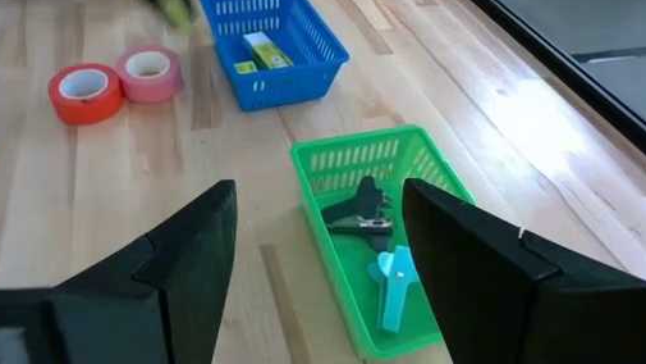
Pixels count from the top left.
What lateral offset do the fingertips have to make up to be aligned with the dark stapler remover near (x=363, y=210) in centimetres? Round it. -> Right: 4cm.
Let me know the depth of the dark stapler remover near (x=363, y=210). Give it in centimetres. Round it. -> Approx. 30cm.
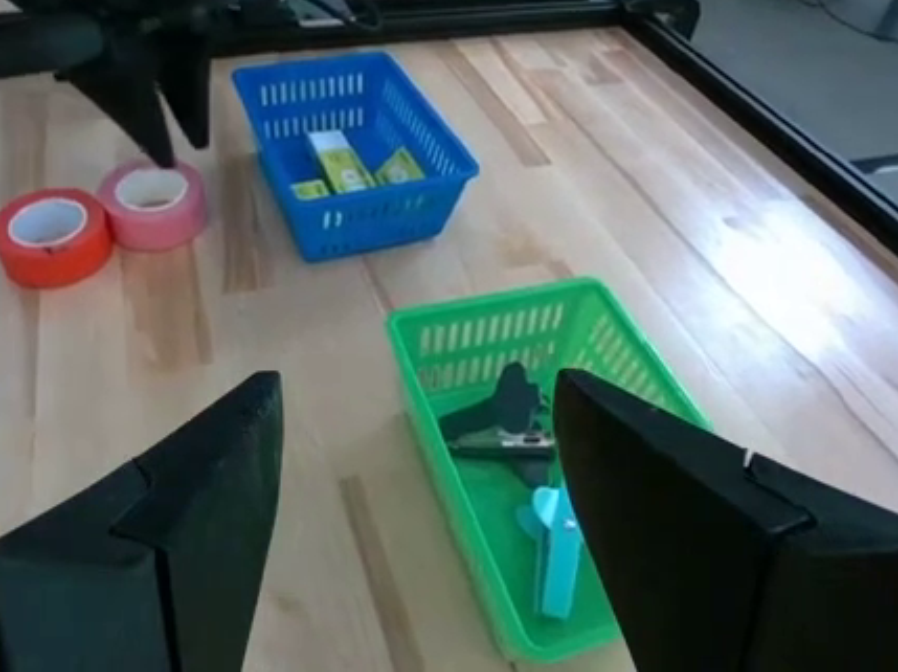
What lateral offset do the fingertips have to make up to be aligned with the dark remover near (x=511, y=415) in centimetres? Round it. -> Right: 5cm.
Let me know the depth of the dark remover near (x=511, y=415). Give it in centimetres. Round it. -> Approx. 30cm.
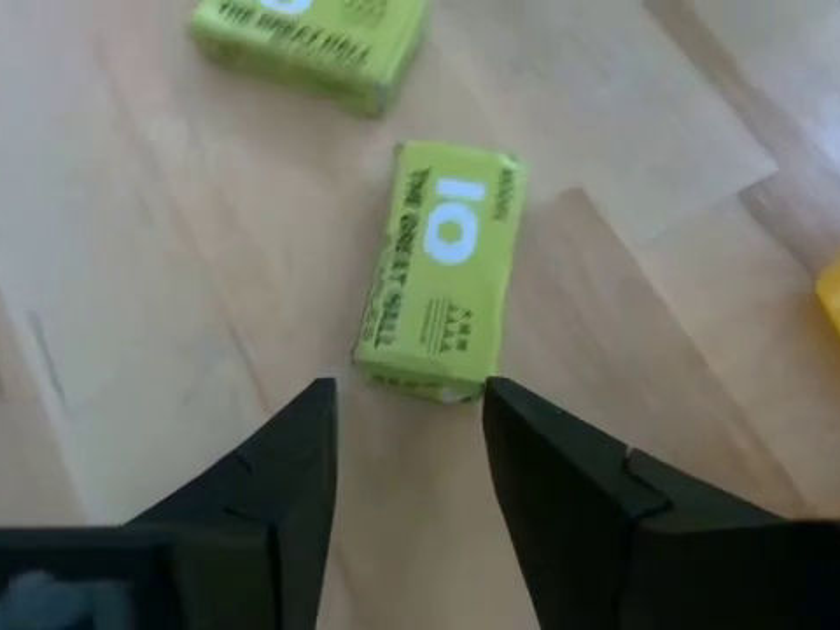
Let me know the depth of the yellow-green box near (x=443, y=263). Give it in centimetres. Round it. -> Approx. 11cm.
